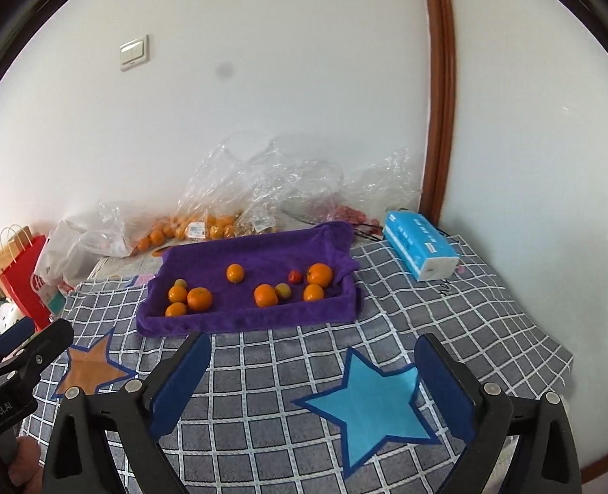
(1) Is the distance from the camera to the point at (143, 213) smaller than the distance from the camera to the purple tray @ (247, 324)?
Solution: No
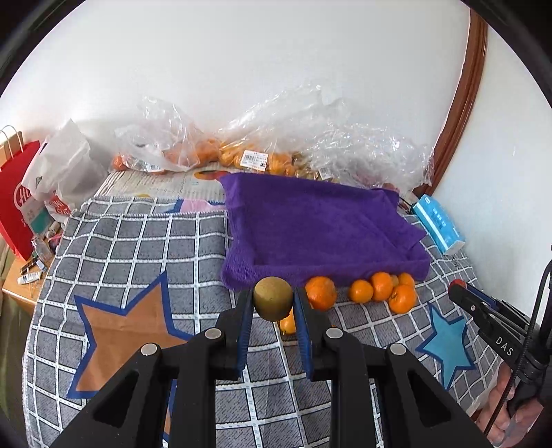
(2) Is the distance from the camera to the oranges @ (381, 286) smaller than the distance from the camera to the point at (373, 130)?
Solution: Yes
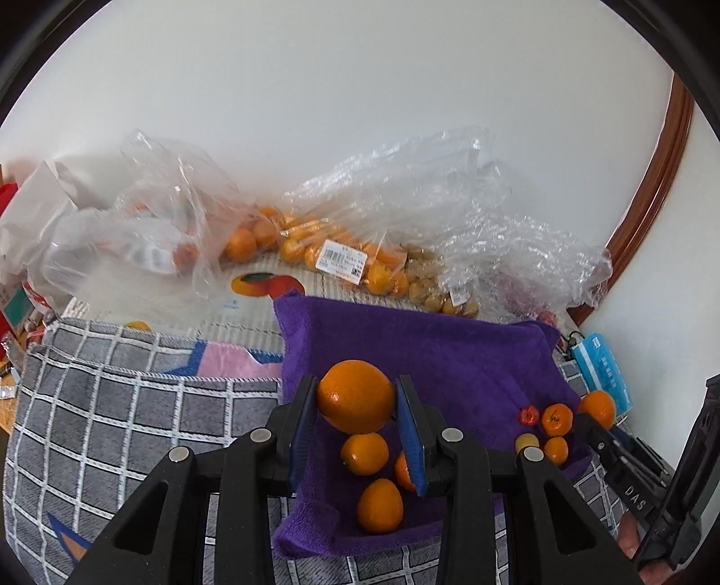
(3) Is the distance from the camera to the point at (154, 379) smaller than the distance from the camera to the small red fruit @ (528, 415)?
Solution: Yes
